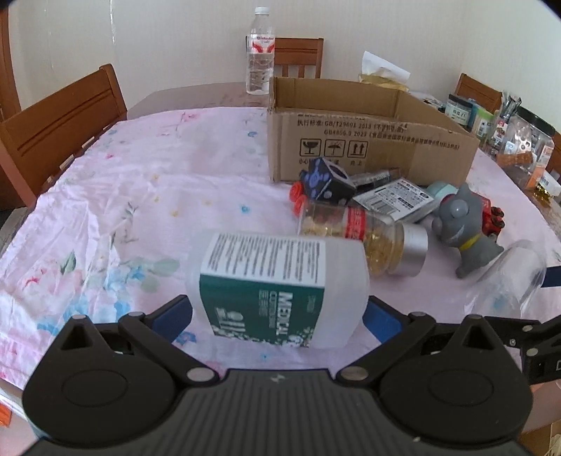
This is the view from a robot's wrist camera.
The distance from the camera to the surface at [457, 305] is 16.2 centimeters.
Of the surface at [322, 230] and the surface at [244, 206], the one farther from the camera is the surface at [244, 206].
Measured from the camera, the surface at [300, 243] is 11.9 centimeters away.
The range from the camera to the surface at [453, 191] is 23.9 centimeters.
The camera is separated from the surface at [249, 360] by 13.8 centimeters.
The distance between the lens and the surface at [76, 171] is 29.0 centimeters.
